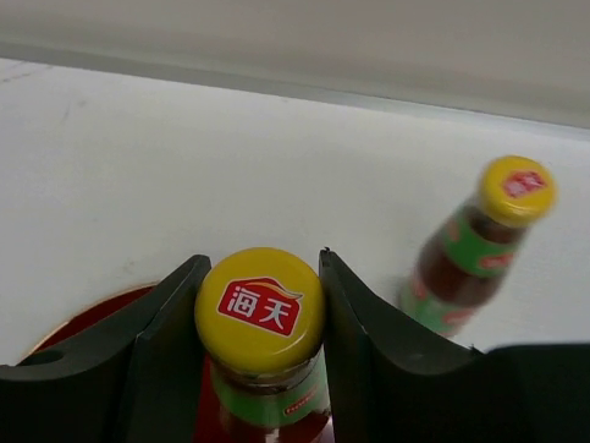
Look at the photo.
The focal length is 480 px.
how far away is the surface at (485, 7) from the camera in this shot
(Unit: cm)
Close to 37.6 centimetres.
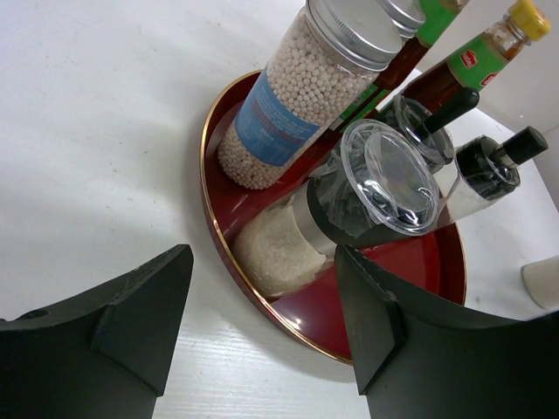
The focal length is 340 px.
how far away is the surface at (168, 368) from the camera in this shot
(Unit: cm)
Close to 12.0 centimetres.
